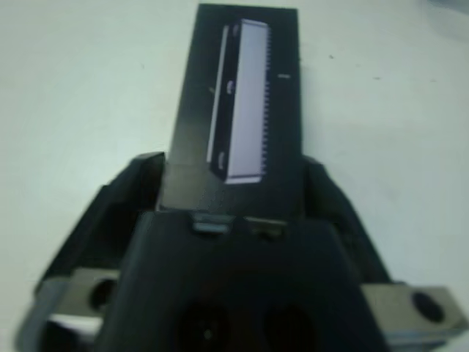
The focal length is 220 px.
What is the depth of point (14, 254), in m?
0.114
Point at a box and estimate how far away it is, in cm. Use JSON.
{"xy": [233, 164], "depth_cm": 9.0}
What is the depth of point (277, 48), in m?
0.109
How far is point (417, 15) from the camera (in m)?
0.173
